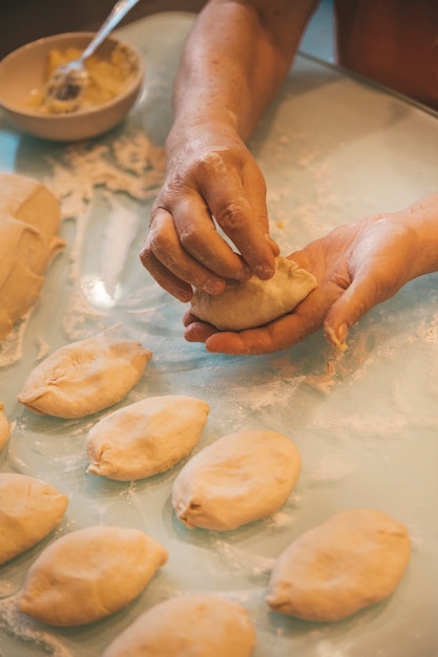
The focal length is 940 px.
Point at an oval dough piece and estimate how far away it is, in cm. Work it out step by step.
Pixel: (89, 575)
Endpoints: (19, 606), (160, 545)
Size in the image = √((160 - 19)² + (606 - 545)²) = 154 px
Physical size ≈ 10.1 cm
Distance = focal length × physical size / size in the image = 940 × 10.1 / 154 = 61.6 cm
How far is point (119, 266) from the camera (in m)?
0.845
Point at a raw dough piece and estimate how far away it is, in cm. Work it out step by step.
Pixel: (188, 630)
Endpoints: (108, 645), (251, 623)
Size in the image = √((251 - 108)² + (645 - 623)²) = 145 px
Physical size ≈ 9.0 cm
Distance = focal length × physical size / size in the image = 940 × 9.0 / 145 = 58.3 cm
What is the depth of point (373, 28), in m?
0.882
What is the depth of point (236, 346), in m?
0.707
